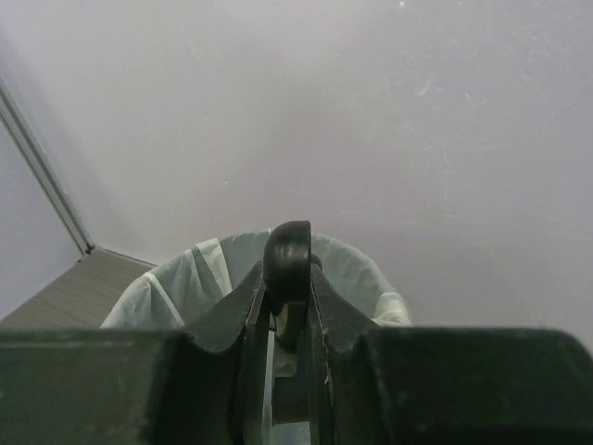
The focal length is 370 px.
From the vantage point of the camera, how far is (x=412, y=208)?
1.440 feet

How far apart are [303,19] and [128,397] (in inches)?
16.11

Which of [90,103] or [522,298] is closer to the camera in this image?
[522,298]

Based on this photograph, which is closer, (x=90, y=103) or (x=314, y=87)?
(x=314, y=87)

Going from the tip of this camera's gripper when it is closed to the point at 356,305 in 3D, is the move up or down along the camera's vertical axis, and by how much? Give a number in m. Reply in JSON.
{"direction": "down", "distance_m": 0.054}

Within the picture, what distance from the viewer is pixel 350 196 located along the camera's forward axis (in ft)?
1.540

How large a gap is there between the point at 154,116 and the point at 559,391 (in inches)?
23.25

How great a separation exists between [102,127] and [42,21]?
6.48 inches

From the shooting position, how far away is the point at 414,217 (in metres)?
0.446

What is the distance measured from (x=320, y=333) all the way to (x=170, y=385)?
0.047m

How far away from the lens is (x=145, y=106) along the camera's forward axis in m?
0.541

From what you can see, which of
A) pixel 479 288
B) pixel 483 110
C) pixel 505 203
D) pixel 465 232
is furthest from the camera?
pixel 479 288

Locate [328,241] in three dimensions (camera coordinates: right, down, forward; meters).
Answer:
(0.035, 0.014, 0.346)

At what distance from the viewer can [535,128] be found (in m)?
0.333

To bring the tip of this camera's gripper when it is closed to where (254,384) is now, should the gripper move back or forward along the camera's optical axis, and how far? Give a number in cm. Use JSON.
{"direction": "back", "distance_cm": 6.9}

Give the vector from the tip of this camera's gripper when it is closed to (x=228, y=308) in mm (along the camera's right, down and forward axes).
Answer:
(-14, 3, -54)

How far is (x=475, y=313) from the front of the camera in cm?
48.8

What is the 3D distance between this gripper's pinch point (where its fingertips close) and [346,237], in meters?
0.373

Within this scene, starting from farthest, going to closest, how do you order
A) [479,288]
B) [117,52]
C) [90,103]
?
[90,103]
[117,52]
[479,288]

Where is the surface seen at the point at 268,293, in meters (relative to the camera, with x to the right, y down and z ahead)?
(-0.007, 0.021, 0.114)

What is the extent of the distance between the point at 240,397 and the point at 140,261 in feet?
2.649

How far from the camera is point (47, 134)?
70.7 cm

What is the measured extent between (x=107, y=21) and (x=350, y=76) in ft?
1.136

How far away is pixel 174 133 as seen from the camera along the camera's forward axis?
548mm

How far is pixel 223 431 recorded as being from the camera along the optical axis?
6.1 centimetres

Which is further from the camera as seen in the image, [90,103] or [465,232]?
[90,103]

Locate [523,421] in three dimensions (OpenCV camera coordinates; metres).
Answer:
(0.019, 0.016, 0.029)
